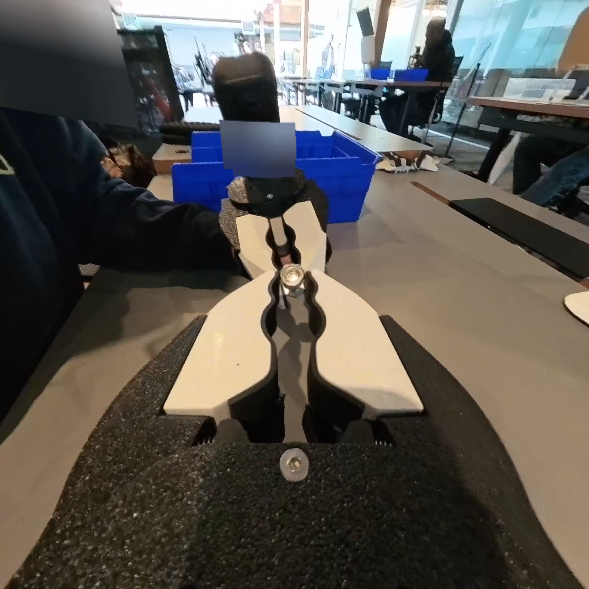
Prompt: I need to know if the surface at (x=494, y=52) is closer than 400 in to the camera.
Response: Yes

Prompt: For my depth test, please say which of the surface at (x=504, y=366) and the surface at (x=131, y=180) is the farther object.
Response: The surface at (x=131, y=180)

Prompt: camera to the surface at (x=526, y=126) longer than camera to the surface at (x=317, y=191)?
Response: Yes

